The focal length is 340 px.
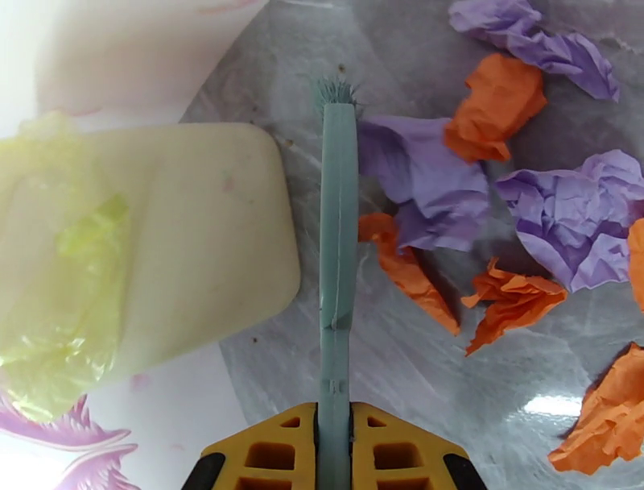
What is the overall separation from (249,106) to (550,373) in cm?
33.1

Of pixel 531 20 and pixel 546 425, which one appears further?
pixel 546 425

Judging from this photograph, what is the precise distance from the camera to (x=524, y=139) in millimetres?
133

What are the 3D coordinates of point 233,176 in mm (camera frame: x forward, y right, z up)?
(246, -73, 52)

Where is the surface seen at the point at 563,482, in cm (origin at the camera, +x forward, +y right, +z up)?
(13.0, 15.0, -15.2)

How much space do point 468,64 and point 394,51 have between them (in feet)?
0.166

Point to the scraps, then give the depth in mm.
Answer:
[563,214], 117 mm

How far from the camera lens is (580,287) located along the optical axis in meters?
0.116

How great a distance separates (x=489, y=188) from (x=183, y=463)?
73.4cm

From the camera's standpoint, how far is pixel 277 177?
0.901 ft

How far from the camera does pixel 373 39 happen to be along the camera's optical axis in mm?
182

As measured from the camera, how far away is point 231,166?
0.811 feet

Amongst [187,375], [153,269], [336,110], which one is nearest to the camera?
[336,110]

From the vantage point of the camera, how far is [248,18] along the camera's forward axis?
273 millimetres

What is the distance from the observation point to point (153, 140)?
209mm

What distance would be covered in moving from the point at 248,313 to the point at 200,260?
2.74 inches

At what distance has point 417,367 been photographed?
217 mm

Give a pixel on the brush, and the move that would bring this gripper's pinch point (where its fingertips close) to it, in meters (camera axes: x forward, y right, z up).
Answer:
(338, 218), offset (-0.004, 0.000, 0.056)

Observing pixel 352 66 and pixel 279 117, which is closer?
pixel 352 66
